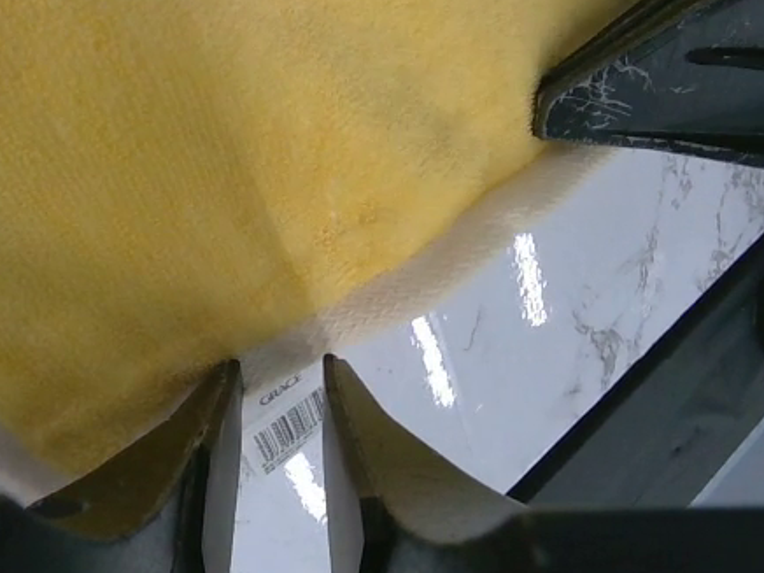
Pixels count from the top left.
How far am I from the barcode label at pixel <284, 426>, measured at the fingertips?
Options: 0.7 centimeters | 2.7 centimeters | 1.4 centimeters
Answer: 2.7 centimeters
